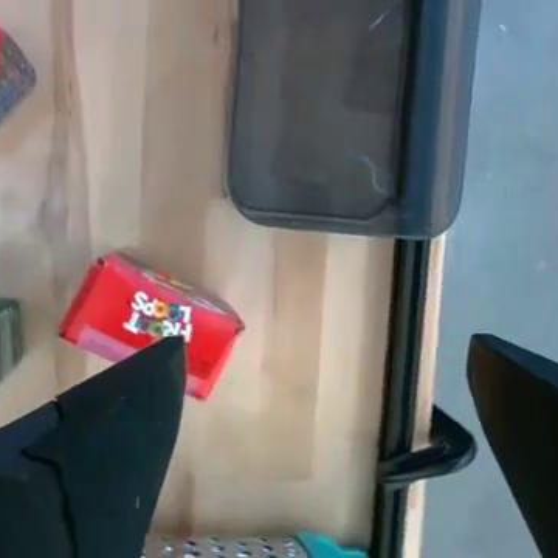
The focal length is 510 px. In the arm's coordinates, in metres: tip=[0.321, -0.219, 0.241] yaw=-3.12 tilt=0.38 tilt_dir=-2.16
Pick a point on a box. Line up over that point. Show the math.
Box: pixel (151, 327)
Spot straight below the gripper: (228, 285)
Offset right in the picture ≈ -0.046 m
Offset up in the picture ≈ -0.009 m
Picture right, in the arm's axes = (cos(yaw), sin(yaw)) = (cos(-3.12), sin(-3.12)) = (-1.000, -0.022)
Picture up, in the arm's axes = (-sin(yaw), cos(yaw)) = (0.022, -1.000)
Move = offset right * picture right + offset up * picture up = -0.046 * (-1.000, -0.022) + (-0.009) * (0.022, -1.000) = (0.046, 0.010) m
New position = tip + move = (0.321, -0.219) + (0.046, 0.010) = (0.367, -0.209) m
Length of the move = sqrt(0.046^2 + 0.010^2) = 0.047 m
Lined up to begin with (within 0.02 m)? 0.047 >= 0.02, so no
